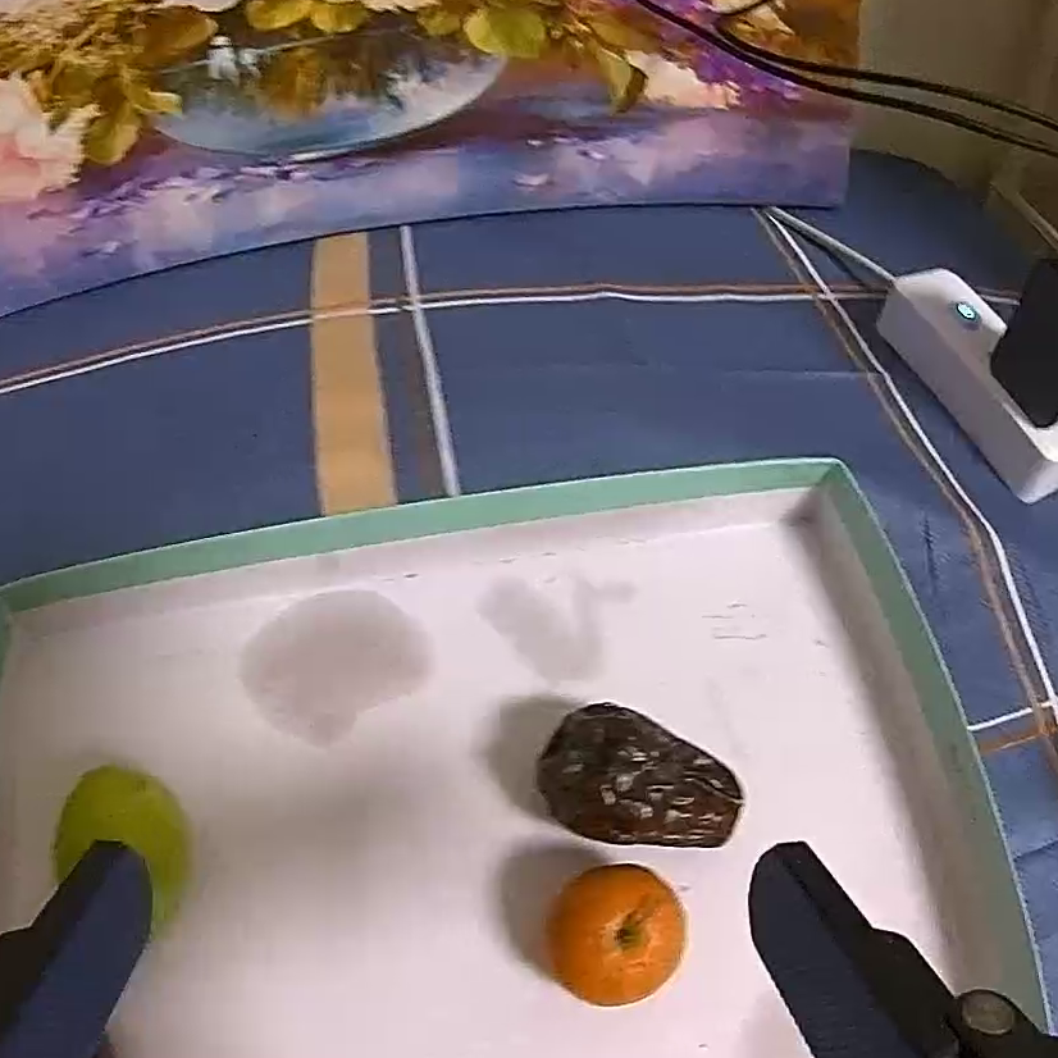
- From the camera's view, would pushing the white power strip on its left side make it slide toward the dark wrinkled fruit near <615, 779>?
- No
- Assuming identical actual sizes, which would cover more pixels: the white power strip or the dark wrinkled fruit near <615, 779>?
- The dark wrinkled fruit
- Someone says the white power strip is nearer to the camera than the dark wrinkled fruit near <615, 779>. Are they right?
- No
- Trimming a strip off just one side edge, which side, right or left, would you crop to cut out the white power strip but keep the dark wrinkled fruit near <615, 779>?
- Right
- Reading the picture downward from its upper edge, which comes last, the dark wrinkled fruit near <615, 779> or the white power strip?
- The dark wrinkled fruit
